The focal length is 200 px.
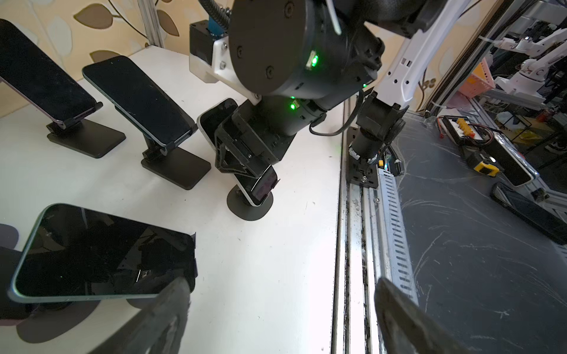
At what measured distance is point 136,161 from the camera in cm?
38.9

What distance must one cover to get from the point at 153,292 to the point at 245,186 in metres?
0.15

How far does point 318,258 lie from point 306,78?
0.29 m

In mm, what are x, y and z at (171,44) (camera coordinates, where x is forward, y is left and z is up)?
(757, 430, 471)

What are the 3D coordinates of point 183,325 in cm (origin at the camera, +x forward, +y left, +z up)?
(8.9, 4.5, -6.3)

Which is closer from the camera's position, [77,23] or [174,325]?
[174,325]

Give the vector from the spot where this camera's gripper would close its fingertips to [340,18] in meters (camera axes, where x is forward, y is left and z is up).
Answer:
(0.023, -0.035, 0.139)

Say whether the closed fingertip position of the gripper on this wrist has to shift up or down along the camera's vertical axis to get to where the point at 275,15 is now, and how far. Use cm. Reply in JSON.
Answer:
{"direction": "up", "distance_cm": 12.6}

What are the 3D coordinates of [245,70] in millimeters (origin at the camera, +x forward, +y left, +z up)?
(119, 22, 59)

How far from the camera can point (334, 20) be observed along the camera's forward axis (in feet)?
0.36

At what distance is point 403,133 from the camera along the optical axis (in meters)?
0.60

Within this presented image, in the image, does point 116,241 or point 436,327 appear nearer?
point 436,327

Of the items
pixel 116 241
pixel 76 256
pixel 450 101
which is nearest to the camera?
pixel 76 256

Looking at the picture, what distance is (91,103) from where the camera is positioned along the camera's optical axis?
36.1 cm

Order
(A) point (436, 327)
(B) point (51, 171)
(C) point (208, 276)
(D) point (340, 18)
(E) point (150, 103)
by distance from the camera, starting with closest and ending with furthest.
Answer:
(A) point (436, 327) < (D) point (340, 18) < (C) point (208, 276) < (E) point (150, 103) < (B) point (51, 171)

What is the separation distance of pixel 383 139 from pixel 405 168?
141mm

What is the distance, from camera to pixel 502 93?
917 millimetres

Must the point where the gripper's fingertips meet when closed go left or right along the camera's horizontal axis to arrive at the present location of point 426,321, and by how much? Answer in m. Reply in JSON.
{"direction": "right", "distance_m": 0.049}

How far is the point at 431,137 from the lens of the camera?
2.014ft

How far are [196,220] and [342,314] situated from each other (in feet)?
0.87

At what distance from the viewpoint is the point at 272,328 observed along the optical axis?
0.26 m

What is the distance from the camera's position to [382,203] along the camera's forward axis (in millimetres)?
420

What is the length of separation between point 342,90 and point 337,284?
0.27 metres

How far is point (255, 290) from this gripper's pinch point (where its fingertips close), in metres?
0.22

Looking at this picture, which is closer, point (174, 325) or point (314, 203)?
point (174, 325)

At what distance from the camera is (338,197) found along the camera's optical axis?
41.8cm

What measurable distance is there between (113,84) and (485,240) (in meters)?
0.72
